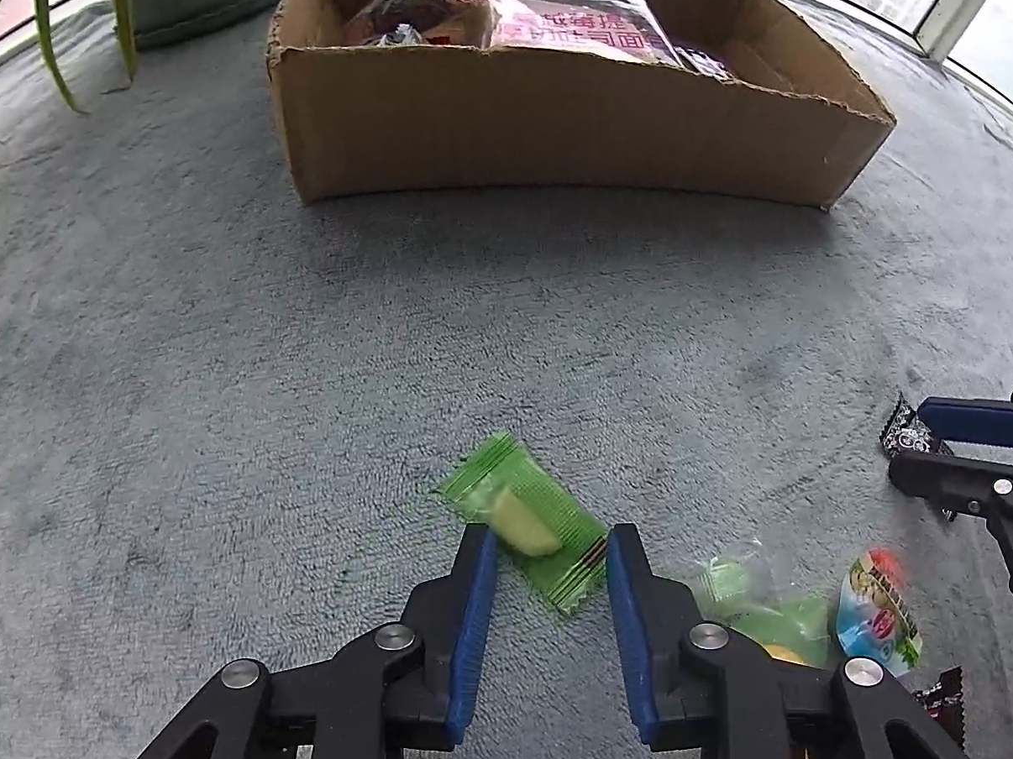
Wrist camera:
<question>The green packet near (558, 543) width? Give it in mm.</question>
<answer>22 millimeters, roughly.</answer>
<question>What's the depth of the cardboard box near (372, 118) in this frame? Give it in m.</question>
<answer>Close to 0.134 meters.</answer>
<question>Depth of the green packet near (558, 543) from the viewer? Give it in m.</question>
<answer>Roughly 0.129 meters from the viewpoint.</answer>
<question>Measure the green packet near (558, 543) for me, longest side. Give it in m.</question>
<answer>Probably 0.047 meters.</answer>
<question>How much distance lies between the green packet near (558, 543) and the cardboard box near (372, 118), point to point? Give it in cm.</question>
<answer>Best guess: 13.6 centimeters.</answer>
